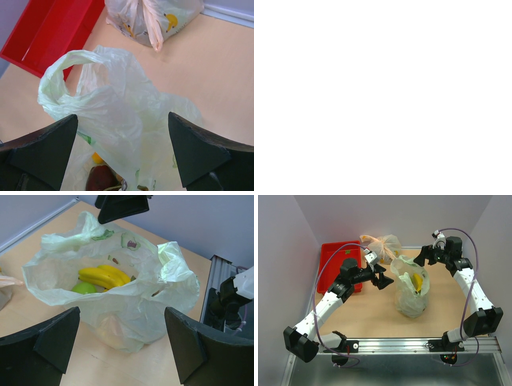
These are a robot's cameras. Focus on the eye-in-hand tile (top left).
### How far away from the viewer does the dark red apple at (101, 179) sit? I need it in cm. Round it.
35

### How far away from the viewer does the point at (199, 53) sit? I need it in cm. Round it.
42

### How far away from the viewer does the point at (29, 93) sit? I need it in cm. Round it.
59

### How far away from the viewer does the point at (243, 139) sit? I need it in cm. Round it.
35

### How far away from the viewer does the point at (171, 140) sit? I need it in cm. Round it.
14

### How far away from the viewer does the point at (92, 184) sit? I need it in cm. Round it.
34

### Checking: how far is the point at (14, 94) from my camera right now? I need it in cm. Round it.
62

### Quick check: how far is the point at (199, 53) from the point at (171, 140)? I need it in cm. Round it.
36

